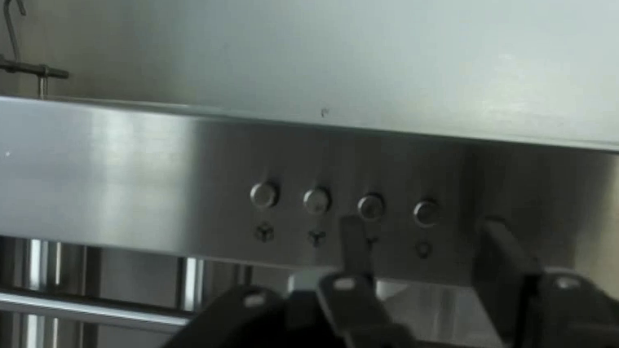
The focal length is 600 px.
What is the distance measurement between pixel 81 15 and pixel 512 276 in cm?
74.5

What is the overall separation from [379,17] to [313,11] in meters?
0.080

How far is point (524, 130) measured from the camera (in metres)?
0.697

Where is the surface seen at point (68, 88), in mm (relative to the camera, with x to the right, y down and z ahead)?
(-310, -110, 770)

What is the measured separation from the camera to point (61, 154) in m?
0.221

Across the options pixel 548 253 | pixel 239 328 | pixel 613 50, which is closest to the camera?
pixel 239 328

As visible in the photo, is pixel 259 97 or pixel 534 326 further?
pixel 259 97

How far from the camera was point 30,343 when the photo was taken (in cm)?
26.6

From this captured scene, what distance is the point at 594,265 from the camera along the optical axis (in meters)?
0.200

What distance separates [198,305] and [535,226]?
0.445 ft

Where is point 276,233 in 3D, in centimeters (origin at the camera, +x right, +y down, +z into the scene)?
(-1.2, 2.1, 21.3)

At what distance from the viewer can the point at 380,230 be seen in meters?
0.208

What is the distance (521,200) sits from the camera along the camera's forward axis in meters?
0.201

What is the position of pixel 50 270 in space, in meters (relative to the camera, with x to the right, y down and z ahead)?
(-0.110, 0.041, 0.253)

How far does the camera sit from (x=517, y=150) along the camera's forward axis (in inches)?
7.83

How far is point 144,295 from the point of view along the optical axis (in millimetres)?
256

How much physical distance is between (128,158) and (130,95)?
574mm

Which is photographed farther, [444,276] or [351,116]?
[351,116]

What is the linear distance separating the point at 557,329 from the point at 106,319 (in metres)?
0.190

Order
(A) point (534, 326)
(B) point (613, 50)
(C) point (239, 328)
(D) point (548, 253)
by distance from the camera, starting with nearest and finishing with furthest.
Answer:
(C) point (239, 328) → (A) point (534, 326) → (D) point (548, 253) → (B) point (613, 50)

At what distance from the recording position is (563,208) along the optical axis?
19.9 centimetres

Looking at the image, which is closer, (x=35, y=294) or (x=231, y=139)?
(x=231, y=139)

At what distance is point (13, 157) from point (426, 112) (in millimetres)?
552
